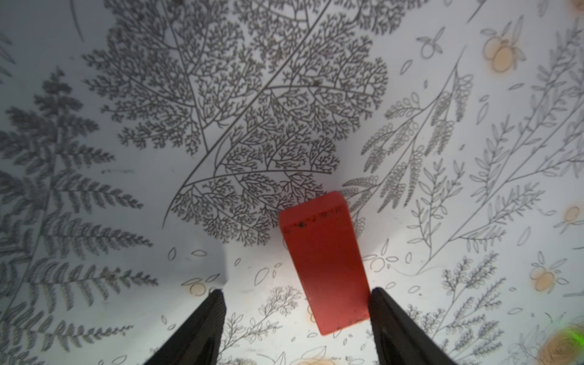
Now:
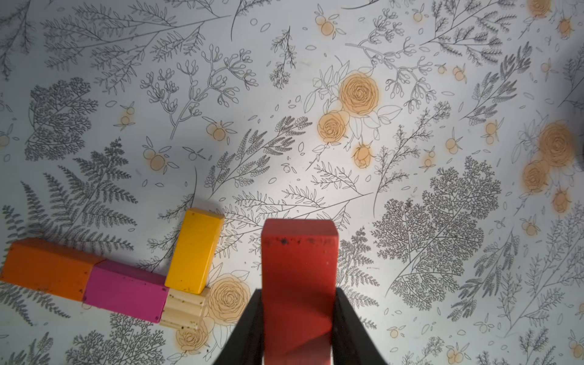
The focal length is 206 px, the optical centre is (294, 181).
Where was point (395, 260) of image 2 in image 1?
[170, 150]
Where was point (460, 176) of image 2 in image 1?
out of view
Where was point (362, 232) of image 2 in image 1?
[62, 84]
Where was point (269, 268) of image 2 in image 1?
moved
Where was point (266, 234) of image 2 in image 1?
moved
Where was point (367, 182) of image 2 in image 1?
out of view
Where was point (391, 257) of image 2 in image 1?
[159, 144]
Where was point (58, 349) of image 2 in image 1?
out of view
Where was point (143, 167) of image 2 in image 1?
out of view
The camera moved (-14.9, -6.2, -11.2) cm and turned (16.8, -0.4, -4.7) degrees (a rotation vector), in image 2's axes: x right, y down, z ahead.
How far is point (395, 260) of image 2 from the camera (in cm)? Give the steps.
In image 1: (170, 150)
Lens distortion: small
Without the rotation = (170, 150) rotated by (-16.8, 0.4, 4.7) degrees = (173, 201)
Parallax in x = 173 - 395 = -222 px
Pixels from centre = 173 - 294 = -121 px
Depth = (focal length * move right - pixels from centre * move ahead) / parallax = (206 * (-14.9) - (-121) * (-11.2)) / (-222) = (-3069.4 - 1355.2) / (-222) = -4424.6 / (-222) = 19.9 cm
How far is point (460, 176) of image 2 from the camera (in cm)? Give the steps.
In image 1: out of view, so can't triangulate
Depth ~ 20.7 cm
